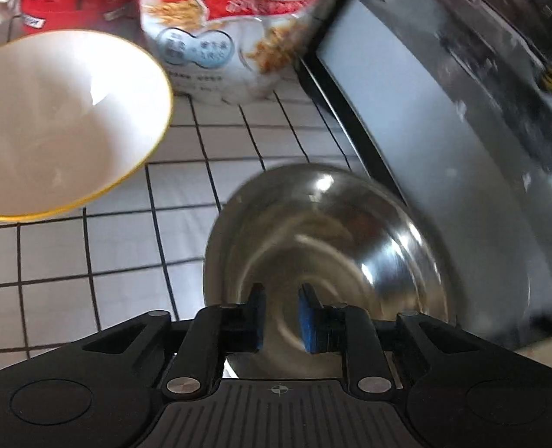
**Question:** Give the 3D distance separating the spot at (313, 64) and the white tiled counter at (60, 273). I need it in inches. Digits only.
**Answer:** 12.6

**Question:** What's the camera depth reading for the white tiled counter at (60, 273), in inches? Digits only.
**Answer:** 6.5

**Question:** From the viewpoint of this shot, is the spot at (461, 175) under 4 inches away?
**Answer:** No

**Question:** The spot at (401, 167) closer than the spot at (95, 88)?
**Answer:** No

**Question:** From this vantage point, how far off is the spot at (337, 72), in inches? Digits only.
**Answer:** 12.3

